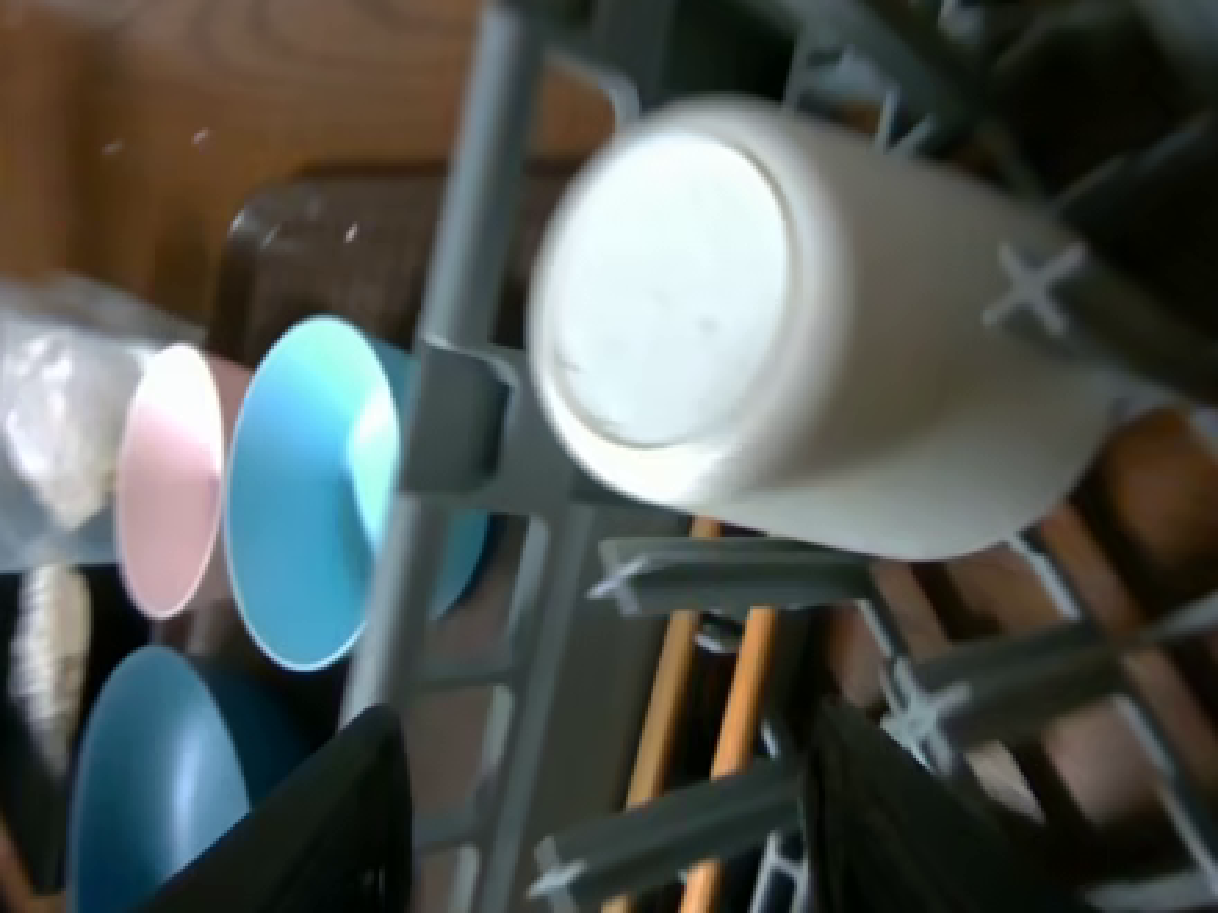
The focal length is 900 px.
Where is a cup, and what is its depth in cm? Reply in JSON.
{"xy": [784, 388], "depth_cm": 11.4}
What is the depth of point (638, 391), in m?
0.128
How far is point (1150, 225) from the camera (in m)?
0.170
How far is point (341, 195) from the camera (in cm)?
39.7
